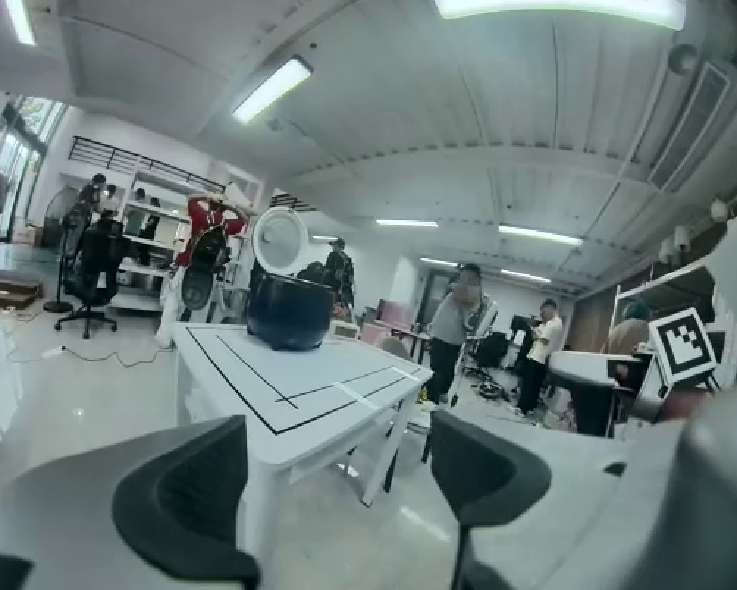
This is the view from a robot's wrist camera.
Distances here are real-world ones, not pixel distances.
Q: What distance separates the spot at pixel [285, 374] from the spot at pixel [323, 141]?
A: 3.17 m
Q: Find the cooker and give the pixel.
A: [289, 311]
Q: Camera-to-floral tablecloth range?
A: I can't see the floral tablecloth here.
